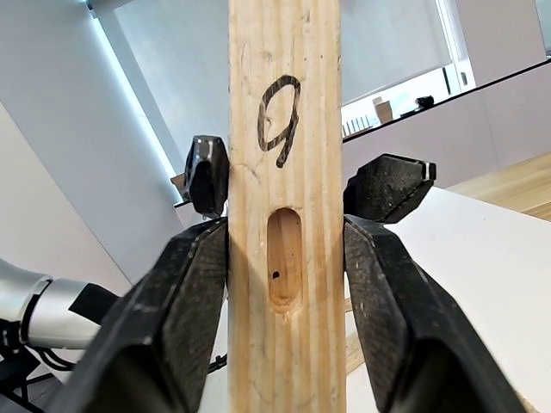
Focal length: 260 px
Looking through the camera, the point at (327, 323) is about 8.9 cm away.
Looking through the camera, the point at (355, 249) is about 8.1 cm away.
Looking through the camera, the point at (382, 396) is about 6.2 cm away.
